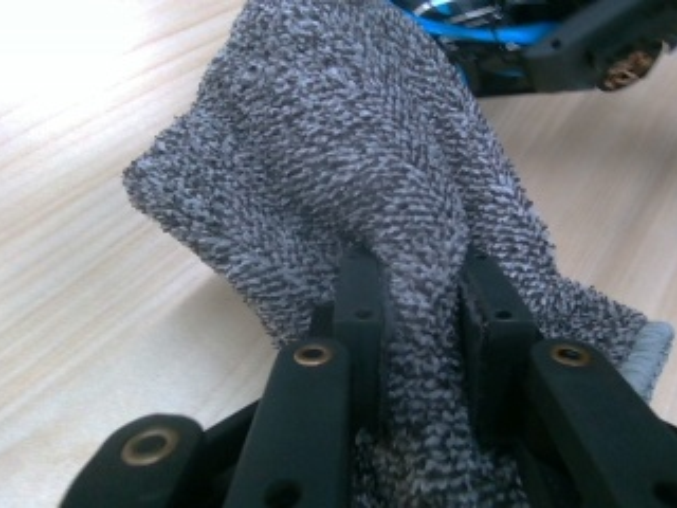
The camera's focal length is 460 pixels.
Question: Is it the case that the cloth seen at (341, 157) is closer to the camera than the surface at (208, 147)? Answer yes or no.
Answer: yes

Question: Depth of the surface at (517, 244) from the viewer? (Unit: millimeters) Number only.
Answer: 89

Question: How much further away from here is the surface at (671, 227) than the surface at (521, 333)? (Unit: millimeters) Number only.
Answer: 157

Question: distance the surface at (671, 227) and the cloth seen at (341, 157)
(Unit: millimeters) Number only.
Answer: 217

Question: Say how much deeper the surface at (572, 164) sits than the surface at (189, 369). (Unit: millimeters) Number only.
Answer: 75

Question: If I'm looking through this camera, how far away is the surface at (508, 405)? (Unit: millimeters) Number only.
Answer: 73

